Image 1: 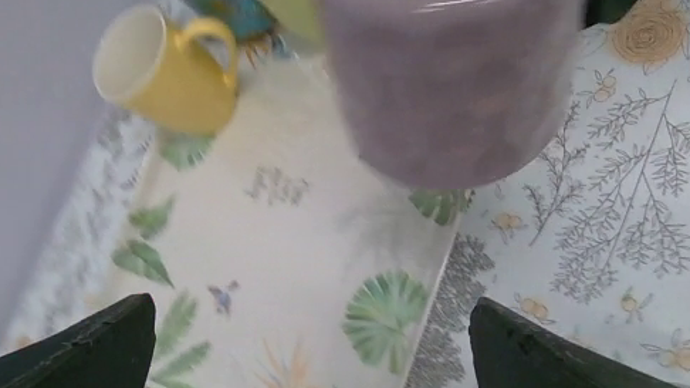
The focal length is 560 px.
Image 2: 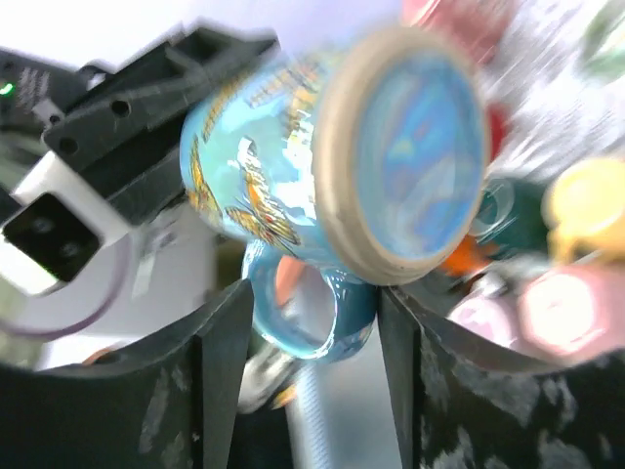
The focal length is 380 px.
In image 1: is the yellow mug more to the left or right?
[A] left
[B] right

[A] left

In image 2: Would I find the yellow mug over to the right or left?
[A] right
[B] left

[A] right

